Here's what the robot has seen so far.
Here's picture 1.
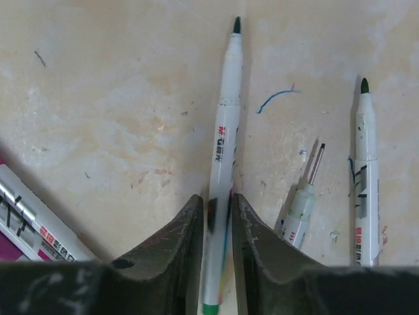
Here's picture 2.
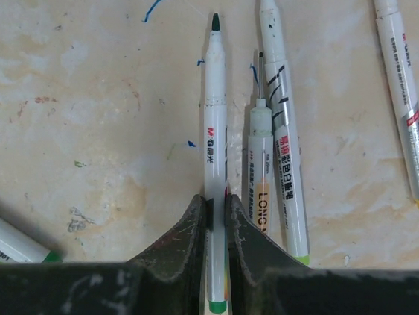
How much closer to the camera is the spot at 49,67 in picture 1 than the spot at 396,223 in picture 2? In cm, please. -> 2.5
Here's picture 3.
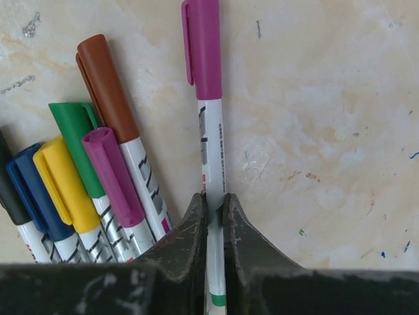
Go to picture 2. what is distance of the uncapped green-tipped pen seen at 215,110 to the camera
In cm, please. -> 13.4
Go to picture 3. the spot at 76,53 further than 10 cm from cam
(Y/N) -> Y
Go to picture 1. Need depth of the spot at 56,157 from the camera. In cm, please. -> 15.0
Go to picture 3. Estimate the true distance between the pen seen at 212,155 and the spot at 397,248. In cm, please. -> 11.5
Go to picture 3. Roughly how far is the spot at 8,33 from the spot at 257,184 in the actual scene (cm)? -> 12.1
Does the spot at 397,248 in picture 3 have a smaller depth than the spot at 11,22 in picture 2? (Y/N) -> N
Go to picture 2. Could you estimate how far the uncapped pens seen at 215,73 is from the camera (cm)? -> 13.2
